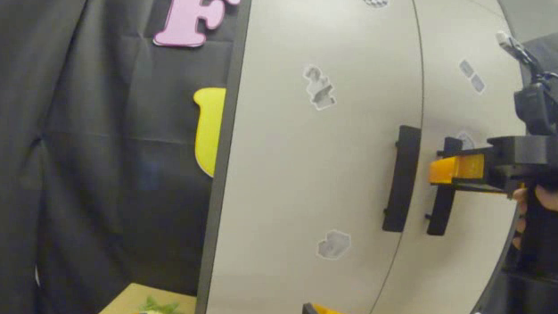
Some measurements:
| the surface at x=356, y=23 camera distance | 36.1 centimetres |
| the surface at x=355, y=292 distance from viewpoint | 37.2 centimetres |
| d(the surface at x=47, y=177, the surface at x=330, y=67) | 86.1 centimetres |
